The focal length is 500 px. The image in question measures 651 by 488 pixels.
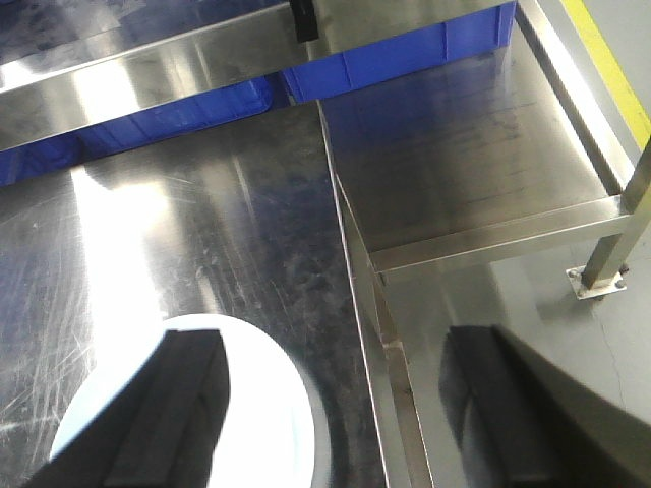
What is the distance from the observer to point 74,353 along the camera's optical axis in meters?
0.399

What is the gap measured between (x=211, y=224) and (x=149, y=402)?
349mm

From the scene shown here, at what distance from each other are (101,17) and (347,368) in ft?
1.222

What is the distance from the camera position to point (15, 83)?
41.4 cm

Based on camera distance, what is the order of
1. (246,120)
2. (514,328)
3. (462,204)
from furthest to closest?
(514,328)
(462,204)
(246,120)

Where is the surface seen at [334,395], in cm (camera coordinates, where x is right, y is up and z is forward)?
(0.4, -11.2, 33.2)

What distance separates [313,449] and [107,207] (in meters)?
0.299

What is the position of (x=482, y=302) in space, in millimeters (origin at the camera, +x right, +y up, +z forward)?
(347, -172, 1137)

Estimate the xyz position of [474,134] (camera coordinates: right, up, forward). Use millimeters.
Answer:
(267, 167, 924)

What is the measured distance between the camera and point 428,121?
96.9 cm

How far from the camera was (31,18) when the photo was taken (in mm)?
495

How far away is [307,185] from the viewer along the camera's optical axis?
0.425 meters

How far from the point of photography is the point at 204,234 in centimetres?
42.6

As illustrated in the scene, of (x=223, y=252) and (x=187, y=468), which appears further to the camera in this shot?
(x=223, y=252)

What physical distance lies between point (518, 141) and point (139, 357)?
0.744 metres

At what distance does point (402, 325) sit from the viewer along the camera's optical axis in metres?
1.159

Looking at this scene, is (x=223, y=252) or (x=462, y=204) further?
(x=462, y=204)

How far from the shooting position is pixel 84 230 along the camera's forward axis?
1.512 feet

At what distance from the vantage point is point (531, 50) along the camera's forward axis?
3.271 feet

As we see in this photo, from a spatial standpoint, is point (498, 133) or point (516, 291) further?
point (516, 291)

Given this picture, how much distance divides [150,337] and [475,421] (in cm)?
31.9

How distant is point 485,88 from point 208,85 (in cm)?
68.4

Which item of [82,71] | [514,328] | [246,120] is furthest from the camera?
[514,328]
